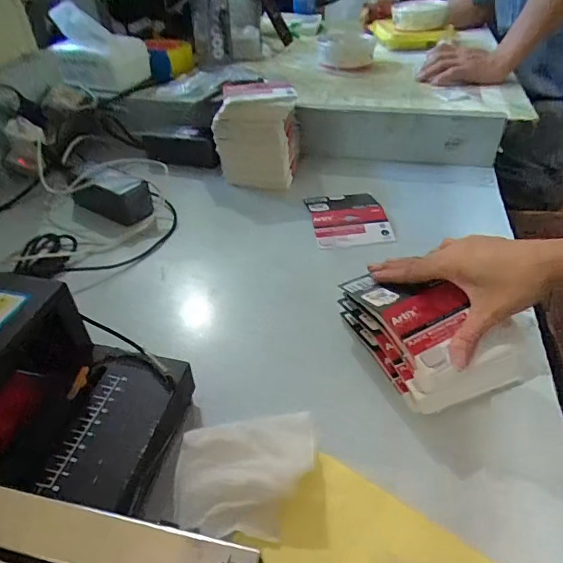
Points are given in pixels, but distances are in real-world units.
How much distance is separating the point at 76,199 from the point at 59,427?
1.379ft

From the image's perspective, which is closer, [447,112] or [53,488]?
[53,488]

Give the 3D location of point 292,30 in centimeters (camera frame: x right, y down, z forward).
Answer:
(2.9, -65.7, 116.2)

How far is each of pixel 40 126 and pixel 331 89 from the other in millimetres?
515

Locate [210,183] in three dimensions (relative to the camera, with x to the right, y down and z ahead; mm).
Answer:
(-112, -156, 704)

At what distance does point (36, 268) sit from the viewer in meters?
0.503

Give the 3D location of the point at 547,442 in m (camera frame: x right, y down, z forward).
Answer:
(0.213, 0.129, 0.355)

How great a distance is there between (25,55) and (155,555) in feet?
2.781

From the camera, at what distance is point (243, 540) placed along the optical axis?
0.972 ft

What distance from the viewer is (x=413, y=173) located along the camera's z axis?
2.311ft

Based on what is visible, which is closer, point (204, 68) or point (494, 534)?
point (494, 534)

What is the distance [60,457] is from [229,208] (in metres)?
0.418

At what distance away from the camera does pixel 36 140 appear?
0.664m

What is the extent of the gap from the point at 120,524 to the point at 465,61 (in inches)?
33.47

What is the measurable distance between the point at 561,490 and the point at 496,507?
0.053 metres

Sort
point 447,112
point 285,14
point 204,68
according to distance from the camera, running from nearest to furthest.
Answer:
point 447,112, point 204,68, point 285,14

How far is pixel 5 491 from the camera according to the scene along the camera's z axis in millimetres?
228

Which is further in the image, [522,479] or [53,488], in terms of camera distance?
[522,479]

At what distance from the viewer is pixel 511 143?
903mm

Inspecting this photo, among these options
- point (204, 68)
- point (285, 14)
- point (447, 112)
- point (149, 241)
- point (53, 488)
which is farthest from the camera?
point (285, 14)

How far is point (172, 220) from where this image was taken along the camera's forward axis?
0.626 metres

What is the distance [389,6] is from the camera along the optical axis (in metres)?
1.096

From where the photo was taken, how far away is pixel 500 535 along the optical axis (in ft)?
0.997
